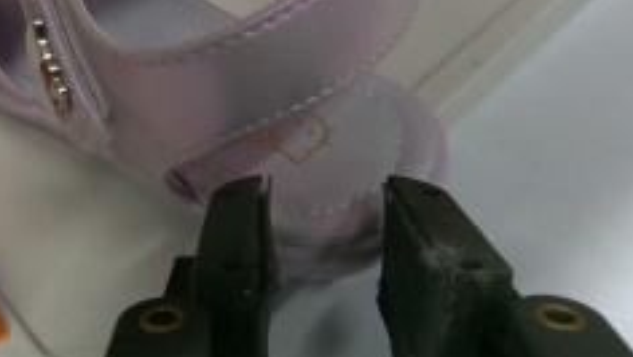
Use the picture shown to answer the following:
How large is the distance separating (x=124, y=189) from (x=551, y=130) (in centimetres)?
11.4

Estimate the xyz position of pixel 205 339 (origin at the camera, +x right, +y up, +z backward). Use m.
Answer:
(-0.013, -0.018, -0.065)

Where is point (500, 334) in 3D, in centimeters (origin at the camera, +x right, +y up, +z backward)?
(2.3, -1.9, -7.4)

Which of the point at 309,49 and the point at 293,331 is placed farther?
the point at 293,331

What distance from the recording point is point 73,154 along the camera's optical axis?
0.152 meters

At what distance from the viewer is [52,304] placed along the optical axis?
4.99 inches

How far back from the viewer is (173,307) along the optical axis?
70 mm

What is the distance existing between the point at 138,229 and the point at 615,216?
0.378 ft

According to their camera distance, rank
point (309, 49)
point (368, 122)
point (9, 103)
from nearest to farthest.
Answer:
point (309, 49)
point (368, 122)
point (9, 103)

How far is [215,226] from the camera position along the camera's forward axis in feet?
0.275

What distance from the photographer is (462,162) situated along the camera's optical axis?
156 millimetres

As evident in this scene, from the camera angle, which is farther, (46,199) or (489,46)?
(489,46)

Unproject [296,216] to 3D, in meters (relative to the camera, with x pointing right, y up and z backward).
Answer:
(-0.004, -0.007, -0.109)

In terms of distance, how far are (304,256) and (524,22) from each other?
108 millimetres

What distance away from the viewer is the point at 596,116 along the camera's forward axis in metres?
0.163

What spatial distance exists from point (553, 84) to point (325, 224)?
98 millimetres

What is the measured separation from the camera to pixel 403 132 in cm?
12.7

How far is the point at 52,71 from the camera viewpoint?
0.109 m

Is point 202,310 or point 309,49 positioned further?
point 309,49

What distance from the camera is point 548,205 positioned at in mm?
148

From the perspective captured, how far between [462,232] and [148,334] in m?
0.045

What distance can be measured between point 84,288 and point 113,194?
1.01 inches

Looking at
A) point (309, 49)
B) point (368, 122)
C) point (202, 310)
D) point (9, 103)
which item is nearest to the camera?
point (202, 310)
